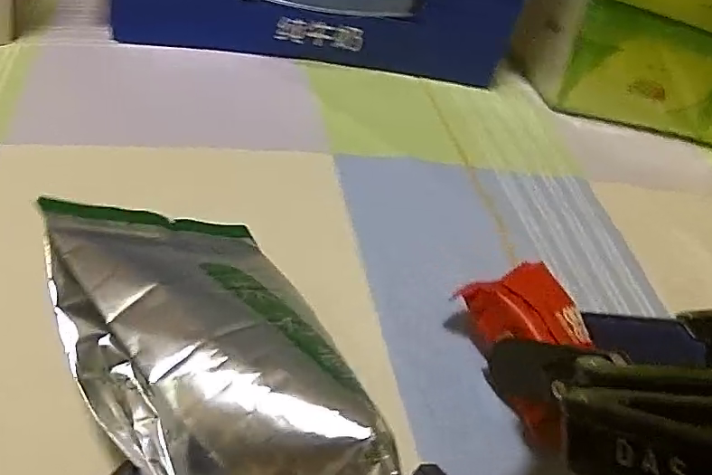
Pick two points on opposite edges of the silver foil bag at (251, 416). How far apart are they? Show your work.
Actual size ≈ 5.0 cm
Edge pixels: (131, 460), (355, 379)
Size in the image = √((355 - 131)² + (460 - 379)²) = 238 px
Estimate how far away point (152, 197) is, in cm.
25.4
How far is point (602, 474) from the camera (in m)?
0.141
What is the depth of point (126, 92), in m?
0.302
